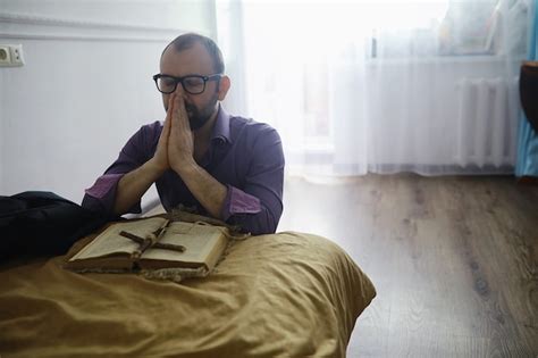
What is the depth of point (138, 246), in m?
1.062
